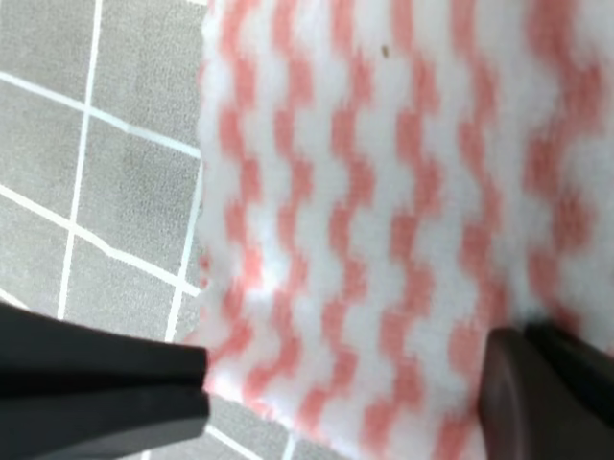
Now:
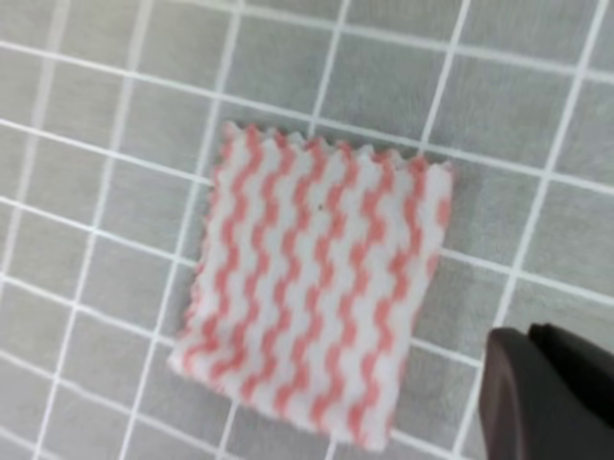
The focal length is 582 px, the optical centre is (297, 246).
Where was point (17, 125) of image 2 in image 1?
out of view
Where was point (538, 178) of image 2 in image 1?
out of view
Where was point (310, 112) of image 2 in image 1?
out of view
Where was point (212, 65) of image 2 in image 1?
out of view
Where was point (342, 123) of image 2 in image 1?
out of view
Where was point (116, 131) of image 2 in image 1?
out of view
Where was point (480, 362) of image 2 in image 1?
out of view
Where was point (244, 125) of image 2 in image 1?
out of view
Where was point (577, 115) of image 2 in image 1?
out of view
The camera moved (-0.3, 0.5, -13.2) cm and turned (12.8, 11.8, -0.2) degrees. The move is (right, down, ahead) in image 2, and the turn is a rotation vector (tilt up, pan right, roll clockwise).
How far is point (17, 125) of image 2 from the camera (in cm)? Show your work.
In image 1: out of view, so can't triangulate
Depth by eye: about 31.9 cm
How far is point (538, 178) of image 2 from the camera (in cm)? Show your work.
In image 1: out of view, so can't triangulate
Depth by eye: about 23.5 cm
